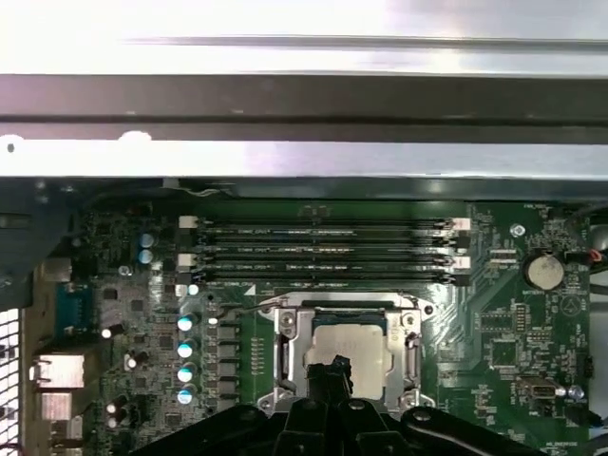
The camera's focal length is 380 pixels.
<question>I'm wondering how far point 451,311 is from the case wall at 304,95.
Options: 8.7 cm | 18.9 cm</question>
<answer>18.9 cm</answer>
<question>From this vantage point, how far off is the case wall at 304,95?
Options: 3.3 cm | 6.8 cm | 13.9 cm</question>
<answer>6.8 cm</answer>
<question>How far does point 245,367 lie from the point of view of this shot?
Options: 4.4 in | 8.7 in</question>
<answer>8.7 in</answer>
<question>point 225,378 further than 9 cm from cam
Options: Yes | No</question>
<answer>Yes</answer>
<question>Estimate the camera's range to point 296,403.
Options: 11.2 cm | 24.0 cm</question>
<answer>11.2 cm</answer>
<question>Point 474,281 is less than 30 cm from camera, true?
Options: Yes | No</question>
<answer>Yes</answer>
